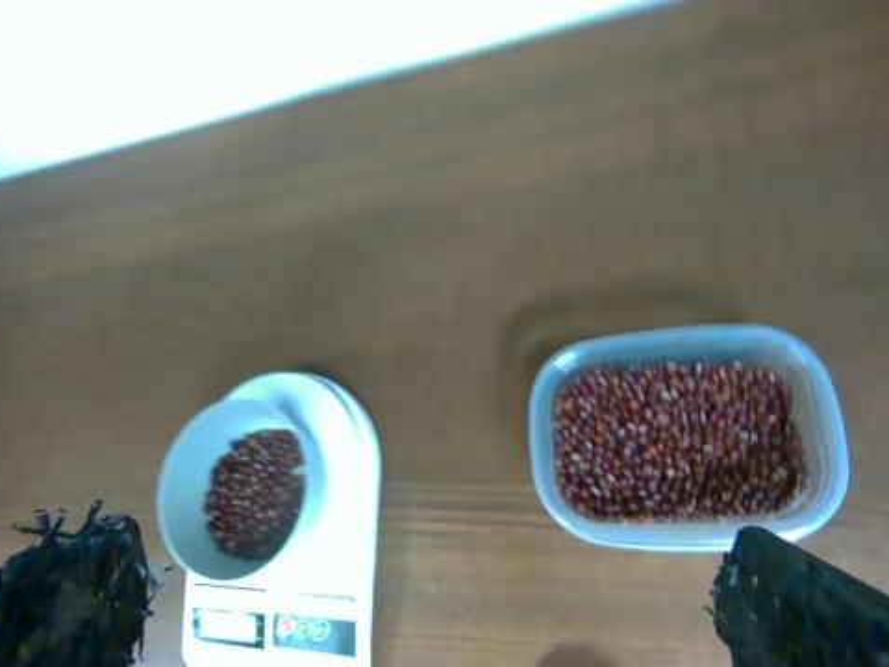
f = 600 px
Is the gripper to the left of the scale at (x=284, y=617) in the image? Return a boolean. False
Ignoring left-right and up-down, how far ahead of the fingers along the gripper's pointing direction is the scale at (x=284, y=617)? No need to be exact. Roughly 23 centimeters.
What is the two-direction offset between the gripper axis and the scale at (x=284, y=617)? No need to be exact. Left 11 centimeters and down 29 centimeters.
